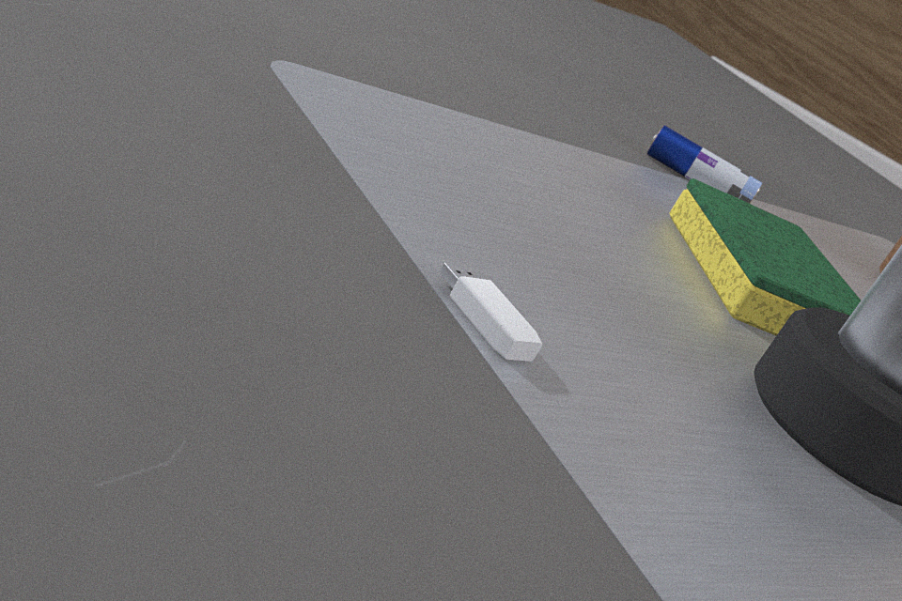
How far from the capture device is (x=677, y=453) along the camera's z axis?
0.403 metres

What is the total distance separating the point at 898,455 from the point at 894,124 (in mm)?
3251

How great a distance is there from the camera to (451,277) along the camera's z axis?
42.6 centimetres

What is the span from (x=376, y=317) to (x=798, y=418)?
177mm

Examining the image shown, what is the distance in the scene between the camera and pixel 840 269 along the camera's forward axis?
0.726 m

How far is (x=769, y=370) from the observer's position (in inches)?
18.74

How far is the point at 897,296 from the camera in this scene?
0.452 meters

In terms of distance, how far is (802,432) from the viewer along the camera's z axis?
0.455m

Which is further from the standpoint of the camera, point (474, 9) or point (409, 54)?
point (474, 9)

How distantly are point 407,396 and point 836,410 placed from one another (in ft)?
0.604

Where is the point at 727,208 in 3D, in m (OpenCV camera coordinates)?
(0.144, -0.048, 0.619)

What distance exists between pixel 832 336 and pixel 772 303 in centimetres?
7.4

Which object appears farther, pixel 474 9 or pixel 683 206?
pixel 474 9

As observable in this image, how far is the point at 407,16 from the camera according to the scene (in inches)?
29.91

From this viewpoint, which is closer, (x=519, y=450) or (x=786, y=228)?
(x=519, y=450)

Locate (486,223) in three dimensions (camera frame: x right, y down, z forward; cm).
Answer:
(1.5, -3.2, 50.5)

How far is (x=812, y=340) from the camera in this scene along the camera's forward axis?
462 millimetres
